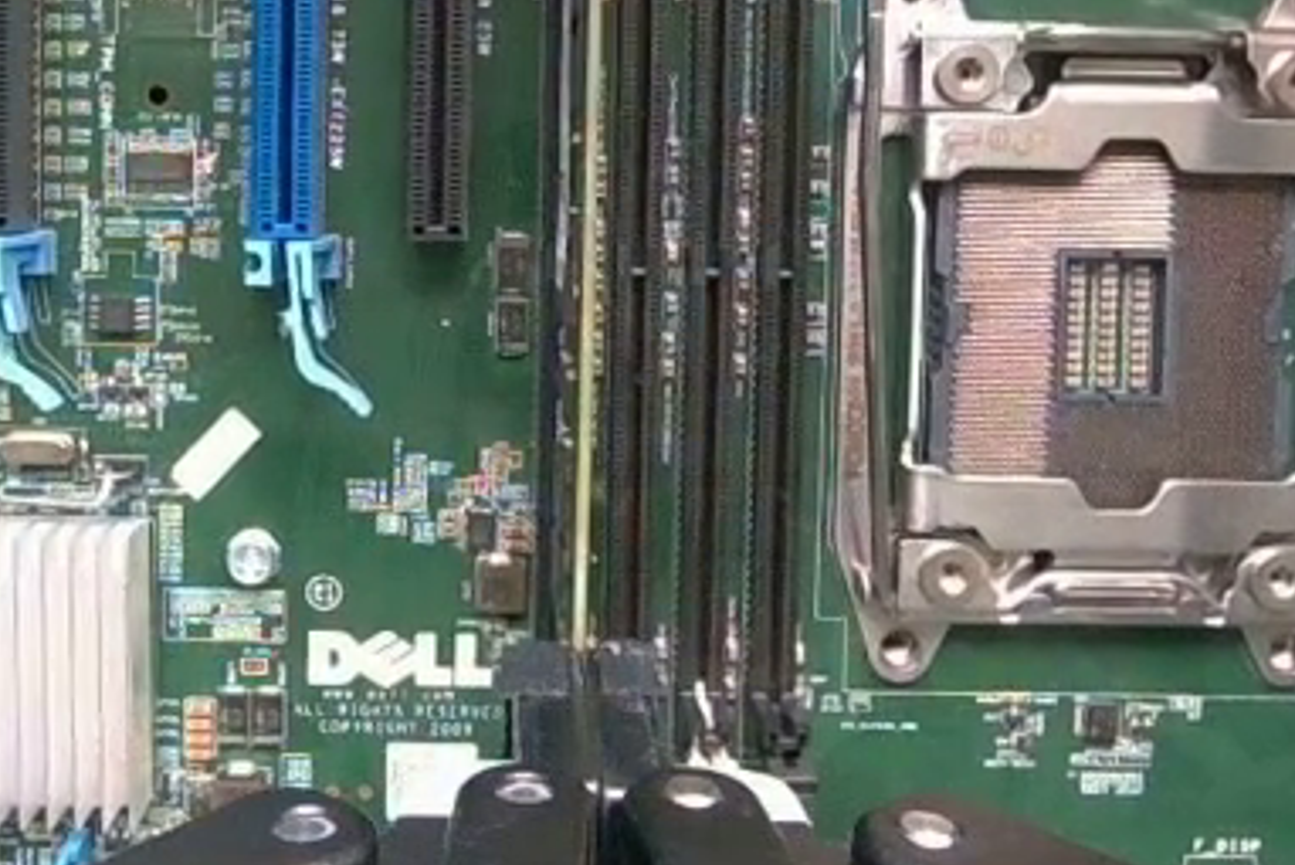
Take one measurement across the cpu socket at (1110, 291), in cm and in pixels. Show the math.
Actual span ≈ 8.3 cm
Opposite edges: (1107, 620), (1113, 27)
Apparent span = √((1113 - 1107)² + (620 - 27)²) = 593 px
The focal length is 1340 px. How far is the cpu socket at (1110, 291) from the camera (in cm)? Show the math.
Distance from the camera = focal length · actual span / apparent span = 1340 · 8.3 / 593 = 18.8 cm
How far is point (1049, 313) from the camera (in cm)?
18.7
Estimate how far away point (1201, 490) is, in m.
0.186
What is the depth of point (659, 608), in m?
0.189
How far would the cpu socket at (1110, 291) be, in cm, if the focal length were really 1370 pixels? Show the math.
Distance from the camera = focal length · actual span / apparent span = 1370 · 8.3 / 593 = 19.2 cm
